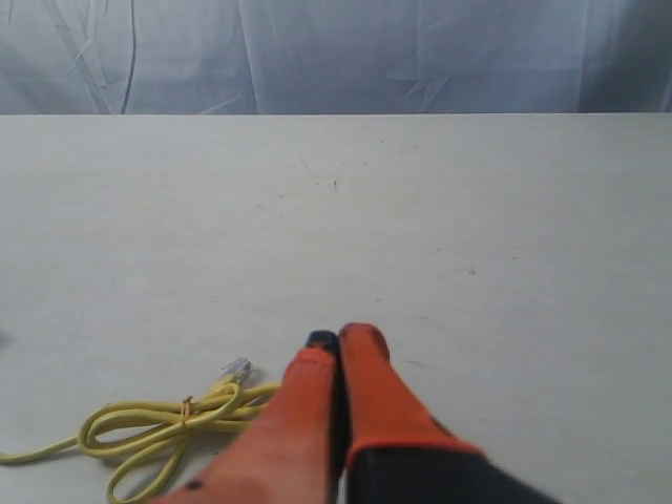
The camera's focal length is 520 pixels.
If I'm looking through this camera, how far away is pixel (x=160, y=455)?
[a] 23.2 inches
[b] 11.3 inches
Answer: b
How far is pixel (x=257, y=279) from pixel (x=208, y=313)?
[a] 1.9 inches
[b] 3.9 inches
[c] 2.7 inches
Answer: a
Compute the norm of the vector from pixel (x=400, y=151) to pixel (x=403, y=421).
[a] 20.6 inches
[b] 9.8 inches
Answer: a
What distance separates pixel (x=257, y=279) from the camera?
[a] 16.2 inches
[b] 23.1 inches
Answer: a
